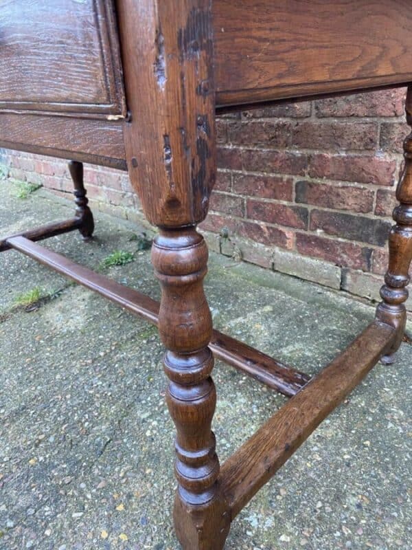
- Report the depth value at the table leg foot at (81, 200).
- approx. 189.1cm
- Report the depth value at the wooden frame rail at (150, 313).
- approx. 135.4cm
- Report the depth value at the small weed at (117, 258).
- approx. 182.3cm
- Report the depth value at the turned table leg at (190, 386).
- approx. 87.0cm
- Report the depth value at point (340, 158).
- approx. 140.4cm
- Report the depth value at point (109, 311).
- approx. 154.6cm
